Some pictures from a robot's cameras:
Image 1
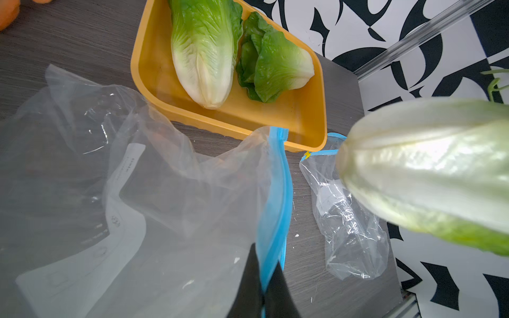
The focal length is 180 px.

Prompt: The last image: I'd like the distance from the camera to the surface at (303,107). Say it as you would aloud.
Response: seventeen inches

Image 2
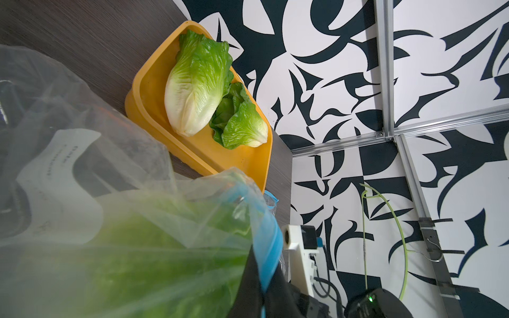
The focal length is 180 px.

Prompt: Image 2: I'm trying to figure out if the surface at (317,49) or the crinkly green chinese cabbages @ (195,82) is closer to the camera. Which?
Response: the crinkly green chinese cabbages @ (195,82)

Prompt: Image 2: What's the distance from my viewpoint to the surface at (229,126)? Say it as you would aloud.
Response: fifteen inches

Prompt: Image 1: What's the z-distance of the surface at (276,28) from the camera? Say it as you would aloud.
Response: fifteen inches

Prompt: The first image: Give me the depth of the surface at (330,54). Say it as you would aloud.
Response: twenty-five inches

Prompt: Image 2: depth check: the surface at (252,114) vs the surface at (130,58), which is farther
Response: the surface at (252,114)

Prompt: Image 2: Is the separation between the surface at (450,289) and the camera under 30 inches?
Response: yes

